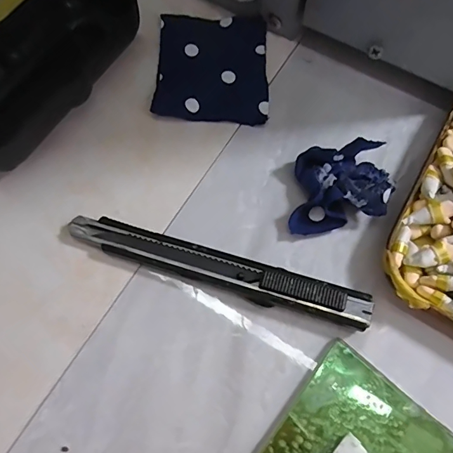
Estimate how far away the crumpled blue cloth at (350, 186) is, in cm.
19.3
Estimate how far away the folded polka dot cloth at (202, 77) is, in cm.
22.4
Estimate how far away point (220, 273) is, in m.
0.18
